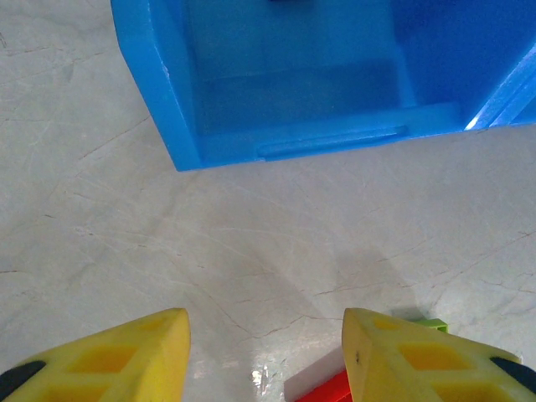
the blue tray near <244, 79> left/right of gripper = Left.
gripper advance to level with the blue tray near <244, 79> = 5.8in.
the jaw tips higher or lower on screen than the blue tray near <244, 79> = Lower.
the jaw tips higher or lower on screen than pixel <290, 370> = Higher.
